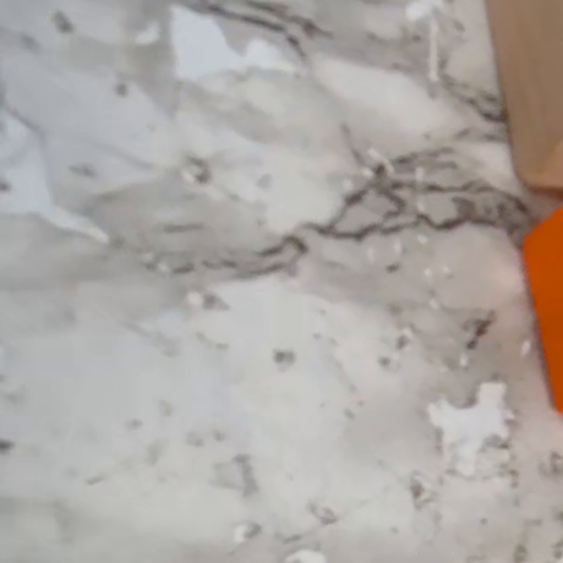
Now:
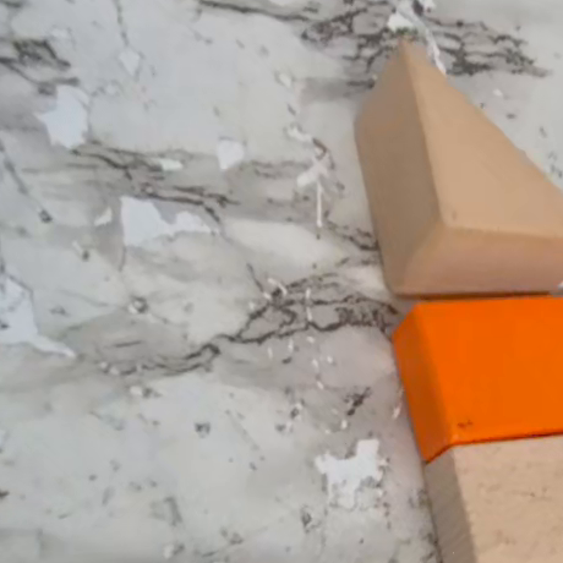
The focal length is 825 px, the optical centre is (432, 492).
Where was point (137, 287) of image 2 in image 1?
[195, 143]
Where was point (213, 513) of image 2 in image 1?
[299, 480]
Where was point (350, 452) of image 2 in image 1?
[471, 399]
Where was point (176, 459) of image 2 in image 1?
[250, 401]
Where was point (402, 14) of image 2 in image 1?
out of view
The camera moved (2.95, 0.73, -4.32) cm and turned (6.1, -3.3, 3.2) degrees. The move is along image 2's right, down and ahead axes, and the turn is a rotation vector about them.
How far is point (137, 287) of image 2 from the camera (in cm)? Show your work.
Match in image 1: (195, 143)
Lens distortion: small, but non-square pixels can throw off triangulation
Estimated depth ≈ 15.7 cm
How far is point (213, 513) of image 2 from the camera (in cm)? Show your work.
Match in image 1: (299, 480)
Lens distortion: small
Corrected for the turn = (299, 480) rotated by (-6.1, 3.3, -3.2) degrees = (349, 574)
Parallax in x = 349 - 213 = 136 px
Pixels from centre = 349 - 432 = -83 px
Depth = (focal length × move right - pixels from centre × move ahead) / parallax = (825 × 2.95 - (-83) × (-4.32)) / 136 = (2433.75 - 358.56) / 136 = 2075.19 / 136 = 15.3 cm
